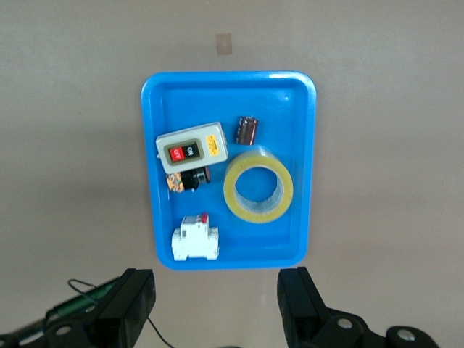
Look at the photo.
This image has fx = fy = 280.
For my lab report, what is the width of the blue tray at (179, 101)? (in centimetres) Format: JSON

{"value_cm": 26.3}

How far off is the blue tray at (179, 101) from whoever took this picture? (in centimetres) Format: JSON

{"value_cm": 44.8}

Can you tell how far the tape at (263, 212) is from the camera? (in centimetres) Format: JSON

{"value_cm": 46.3}

